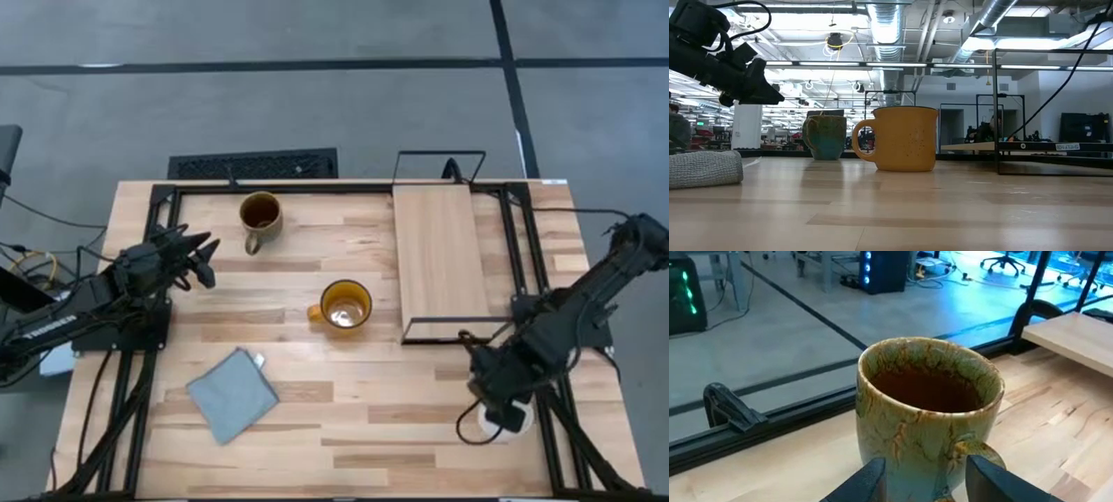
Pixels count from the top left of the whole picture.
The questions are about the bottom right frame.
How far must you still advance to be level with the dark brown-olive mug seen at [924, 421]? Give it in m.
Answer: About 0.074m along the axis.
